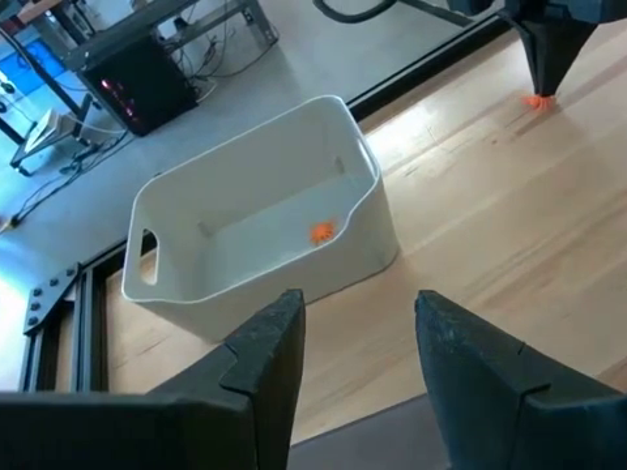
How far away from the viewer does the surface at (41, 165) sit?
That's 3.18 m.
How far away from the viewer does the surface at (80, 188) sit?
That's 2.70 m.
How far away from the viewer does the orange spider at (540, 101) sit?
That's 0.36 m.
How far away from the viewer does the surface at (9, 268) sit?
That's 2.40 m.
